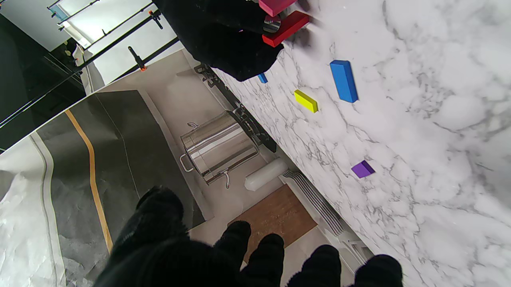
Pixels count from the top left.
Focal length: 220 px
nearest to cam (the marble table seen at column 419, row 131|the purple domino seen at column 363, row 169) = The marble table
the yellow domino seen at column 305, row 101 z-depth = 32.1 centimetres
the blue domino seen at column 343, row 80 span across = 1.9 centimetres
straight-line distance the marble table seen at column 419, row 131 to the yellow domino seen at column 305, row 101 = 16.4 centimetres
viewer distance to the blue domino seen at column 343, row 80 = 21.3 centimetres
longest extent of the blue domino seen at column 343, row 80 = 4.5 centimetres
